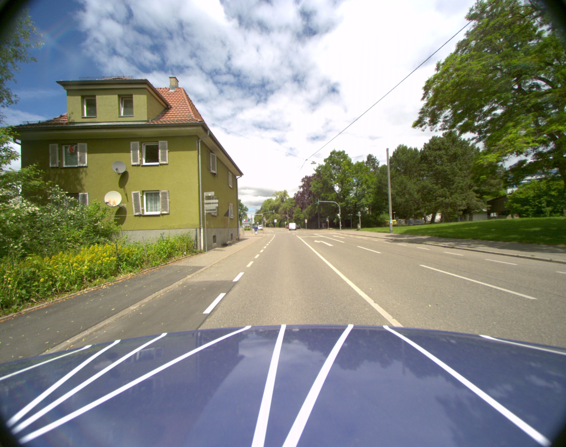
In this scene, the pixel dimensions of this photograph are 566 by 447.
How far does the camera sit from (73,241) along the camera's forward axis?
21.4ft

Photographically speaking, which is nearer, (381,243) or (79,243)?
(79,243)

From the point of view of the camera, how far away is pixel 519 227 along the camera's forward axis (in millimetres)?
16278

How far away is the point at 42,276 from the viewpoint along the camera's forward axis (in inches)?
169

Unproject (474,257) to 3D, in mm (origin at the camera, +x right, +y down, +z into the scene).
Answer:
(8333, 1398, 8695)

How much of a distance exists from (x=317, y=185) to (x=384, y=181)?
1549 centimetres

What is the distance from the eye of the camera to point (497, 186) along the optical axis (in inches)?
1469

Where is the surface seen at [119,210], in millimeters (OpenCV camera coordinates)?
(-8987, -822, 10870)

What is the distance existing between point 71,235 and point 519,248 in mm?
18848

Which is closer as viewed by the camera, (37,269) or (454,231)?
(37,269)

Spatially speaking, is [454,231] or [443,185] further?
[443,185]

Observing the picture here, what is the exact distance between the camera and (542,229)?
1447 cm

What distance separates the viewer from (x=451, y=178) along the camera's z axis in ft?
106

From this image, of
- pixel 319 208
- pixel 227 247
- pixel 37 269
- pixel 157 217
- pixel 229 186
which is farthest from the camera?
pixel 319 208

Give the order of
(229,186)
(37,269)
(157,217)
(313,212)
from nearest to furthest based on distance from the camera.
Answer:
1. (37,269)
2. (157,217)
3. (229,186)
4. (313,212)

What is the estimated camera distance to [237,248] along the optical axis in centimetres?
1442

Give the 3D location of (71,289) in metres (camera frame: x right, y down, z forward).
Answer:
(-5.09, 1.52, 4.76)

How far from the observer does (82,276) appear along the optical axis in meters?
4.94

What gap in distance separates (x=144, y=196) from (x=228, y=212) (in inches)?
212

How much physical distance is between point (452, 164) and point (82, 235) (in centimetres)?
4685

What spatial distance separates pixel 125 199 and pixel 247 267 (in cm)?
845

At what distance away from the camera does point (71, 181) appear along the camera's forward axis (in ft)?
35.6

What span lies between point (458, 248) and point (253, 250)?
1187cm
